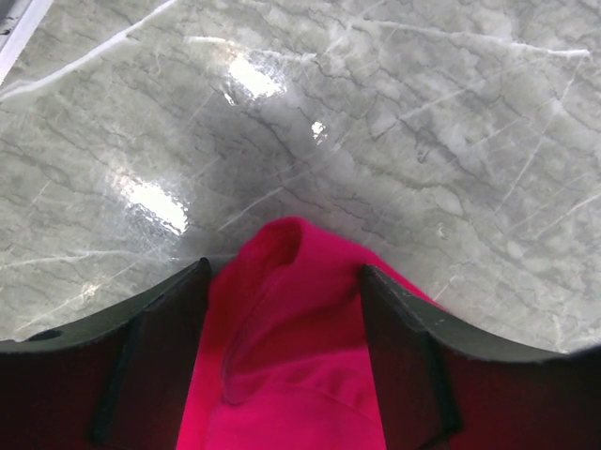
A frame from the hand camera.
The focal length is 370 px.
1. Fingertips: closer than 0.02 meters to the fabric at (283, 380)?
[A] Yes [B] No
[B]
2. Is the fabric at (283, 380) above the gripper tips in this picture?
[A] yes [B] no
[B]
